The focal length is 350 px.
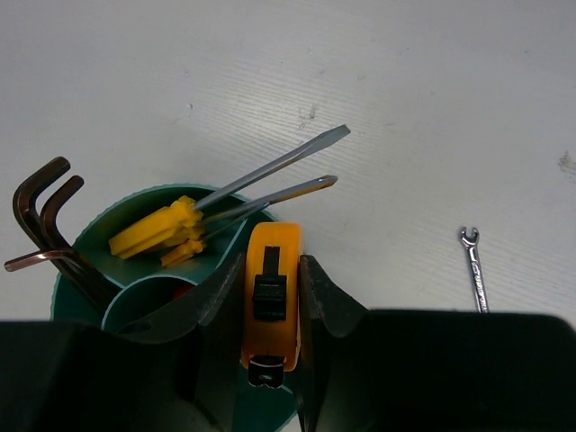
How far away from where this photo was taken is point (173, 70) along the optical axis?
27.8 centimetres

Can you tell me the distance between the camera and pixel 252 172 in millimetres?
258

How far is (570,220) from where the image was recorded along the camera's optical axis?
0.257 meters

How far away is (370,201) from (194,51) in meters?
0.181

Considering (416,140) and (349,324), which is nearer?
(349,324)

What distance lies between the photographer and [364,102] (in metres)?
0.268

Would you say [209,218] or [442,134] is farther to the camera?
[442,134]

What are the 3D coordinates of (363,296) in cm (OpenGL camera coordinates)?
(6.0, -5.7, -26.9)

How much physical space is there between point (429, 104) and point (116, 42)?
0.253 meters

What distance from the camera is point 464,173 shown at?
263 mm

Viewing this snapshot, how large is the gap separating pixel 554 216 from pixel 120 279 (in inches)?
11.84

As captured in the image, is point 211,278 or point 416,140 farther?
point 416,140

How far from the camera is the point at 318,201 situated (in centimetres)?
27.1

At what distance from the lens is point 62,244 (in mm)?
171

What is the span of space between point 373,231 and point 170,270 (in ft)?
0.502

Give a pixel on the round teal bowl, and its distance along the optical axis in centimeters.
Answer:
[85, 236], 18.6 centimeters

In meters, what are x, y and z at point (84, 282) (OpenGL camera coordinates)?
(-0.105, -0.032, -0.183)

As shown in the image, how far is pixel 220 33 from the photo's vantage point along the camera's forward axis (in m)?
0.275
